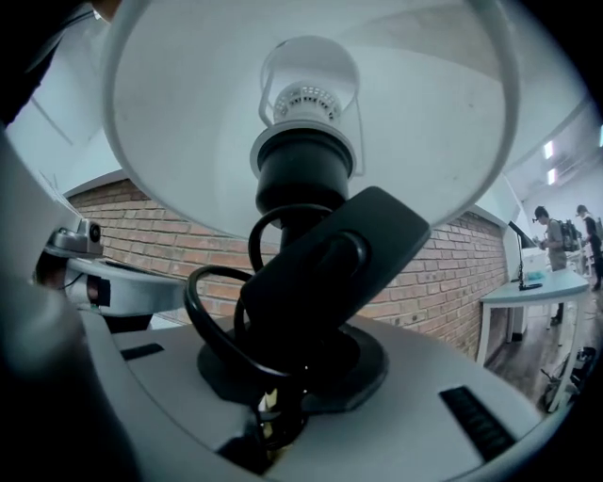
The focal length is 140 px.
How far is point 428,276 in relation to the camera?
1.848ft

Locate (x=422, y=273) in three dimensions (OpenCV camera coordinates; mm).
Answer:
(593, 172, 564)

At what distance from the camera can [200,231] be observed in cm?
51.3

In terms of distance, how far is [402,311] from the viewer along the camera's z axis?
19.87 inches

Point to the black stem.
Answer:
[302,187]

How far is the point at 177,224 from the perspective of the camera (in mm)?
509

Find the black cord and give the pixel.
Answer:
(194, 304)

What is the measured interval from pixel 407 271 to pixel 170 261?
3.407 feet

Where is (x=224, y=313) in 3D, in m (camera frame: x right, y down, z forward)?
(-0.276, 0.268, 0.441)

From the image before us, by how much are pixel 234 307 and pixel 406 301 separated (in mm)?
712

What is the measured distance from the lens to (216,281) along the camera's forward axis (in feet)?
1.537

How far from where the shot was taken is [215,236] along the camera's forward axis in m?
0.515

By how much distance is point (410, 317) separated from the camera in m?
0.499

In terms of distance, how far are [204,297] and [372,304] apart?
25.42 inches

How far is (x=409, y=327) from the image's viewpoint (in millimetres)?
487

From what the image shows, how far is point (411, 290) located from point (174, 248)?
1.053m
